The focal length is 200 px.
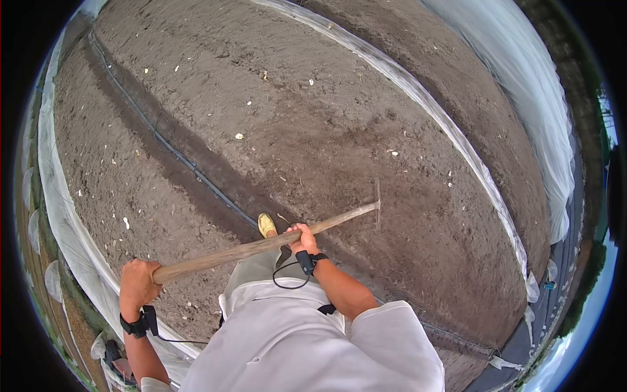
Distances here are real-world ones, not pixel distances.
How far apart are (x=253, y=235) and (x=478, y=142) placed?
2235mm

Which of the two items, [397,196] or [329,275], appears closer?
[329,275]

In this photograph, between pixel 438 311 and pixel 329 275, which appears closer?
pixel 329 275

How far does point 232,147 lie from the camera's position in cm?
107.6

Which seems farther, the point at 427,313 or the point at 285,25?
the point at 427,313

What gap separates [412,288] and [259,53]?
7.009ft

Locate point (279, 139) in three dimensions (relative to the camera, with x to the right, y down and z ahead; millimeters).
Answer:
(-222, -330, 1124)

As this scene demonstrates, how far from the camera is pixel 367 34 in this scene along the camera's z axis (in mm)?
1265

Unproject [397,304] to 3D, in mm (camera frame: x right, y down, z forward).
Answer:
(164, 221, 340)

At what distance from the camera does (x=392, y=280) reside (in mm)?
1362

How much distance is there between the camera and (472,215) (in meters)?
1.453

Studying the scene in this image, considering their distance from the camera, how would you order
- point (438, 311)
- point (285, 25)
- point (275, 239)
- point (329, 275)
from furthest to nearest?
point (438, 311), point (285, 25), point (275, 239), point (329, 275)

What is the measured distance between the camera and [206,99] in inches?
41.00

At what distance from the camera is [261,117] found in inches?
43.44

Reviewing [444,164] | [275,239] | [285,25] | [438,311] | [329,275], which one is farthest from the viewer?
[438,311]

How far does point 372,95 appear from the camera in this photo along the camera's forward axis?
4.020 feet

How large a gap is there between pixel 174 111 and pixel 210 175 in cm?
53.3

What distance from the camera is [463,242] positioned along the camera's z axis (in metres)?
1.455

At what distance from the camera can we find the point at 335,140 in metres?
1.217

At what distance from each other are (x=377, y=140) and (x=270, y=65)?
2.906ft

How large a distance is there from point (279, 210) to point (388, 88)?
1158 millimetres

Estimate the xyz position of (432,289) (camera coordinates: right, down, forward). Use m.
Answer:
(1.020, 0.828, 1.414)

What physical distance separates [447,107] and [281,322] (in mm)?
2030
